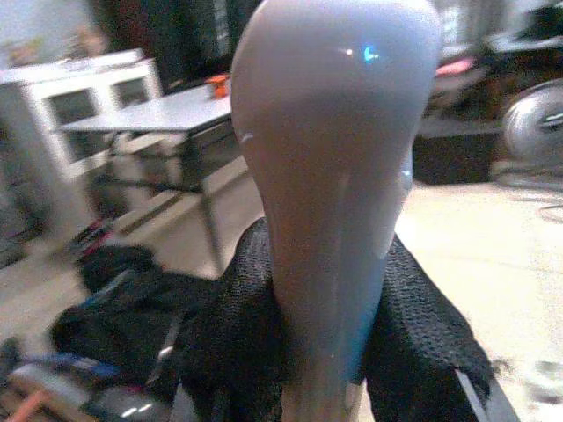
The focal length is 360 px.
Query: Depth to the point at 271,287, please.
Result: Maybe 6.4 centimeters.
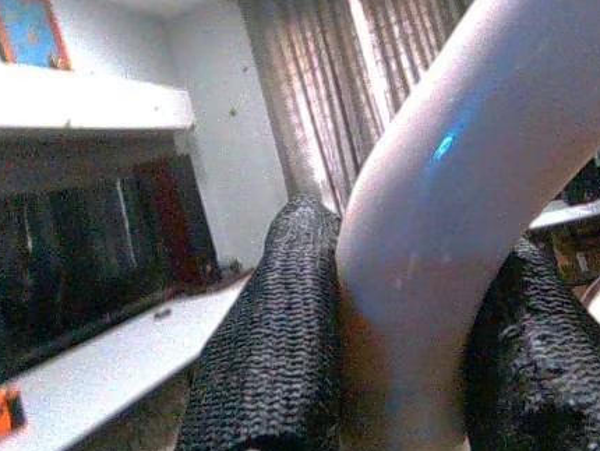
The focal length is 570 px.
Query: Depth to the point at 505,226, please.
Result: Maybe 6.5 centimeters.
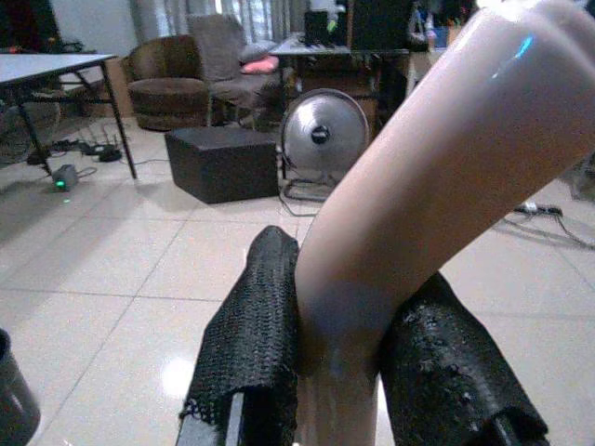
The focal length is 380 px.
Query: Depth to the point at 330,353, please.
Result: Maybe 7.0 centimeters.
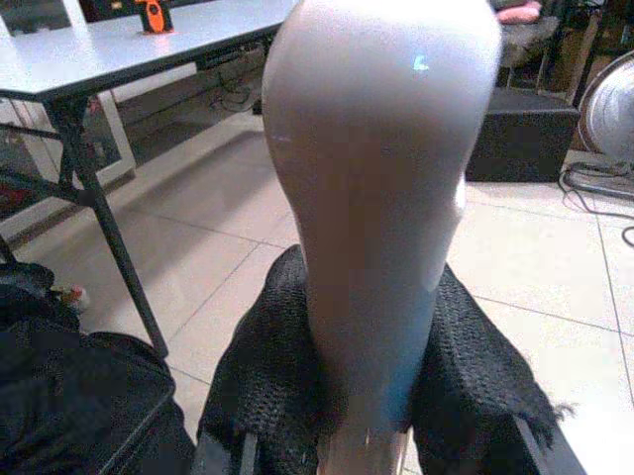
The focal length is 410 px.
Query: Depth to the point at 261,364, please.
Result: Maybe 5.9 centimeters.
